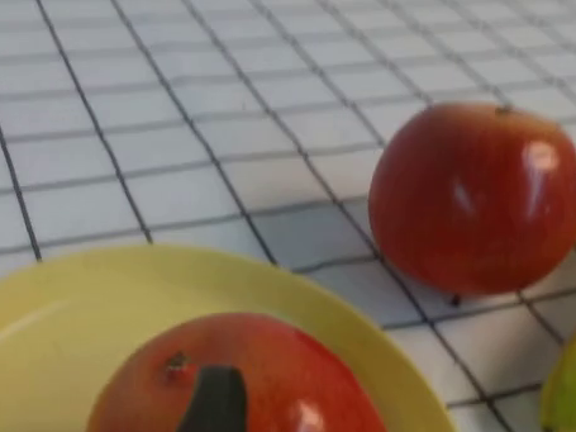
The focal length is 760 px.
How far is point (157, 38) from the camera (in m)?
0.47
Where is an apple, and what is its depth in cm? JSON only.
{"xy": [476, 198], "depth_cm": 26.7}
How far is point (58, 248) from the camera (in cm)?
32.6
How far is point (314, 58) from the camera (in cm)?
46.5
